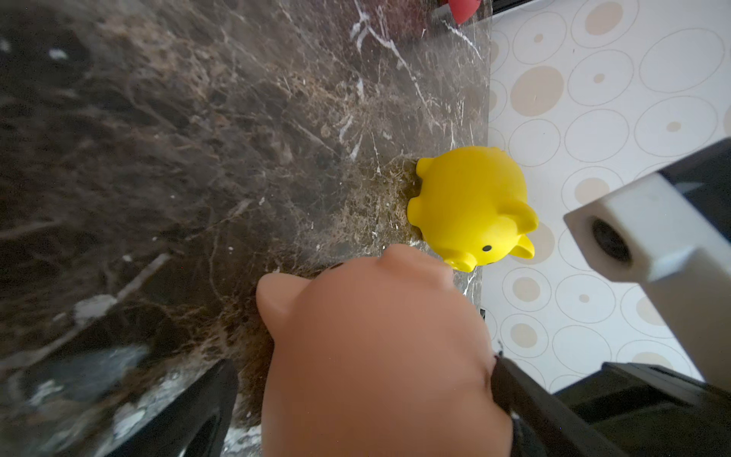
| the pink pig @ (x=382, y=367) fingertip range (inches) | 0.8 |
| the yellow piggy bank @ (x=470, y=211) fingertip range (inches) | 6.7 |
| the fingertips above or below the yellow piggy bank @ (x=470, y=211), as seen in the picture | below |
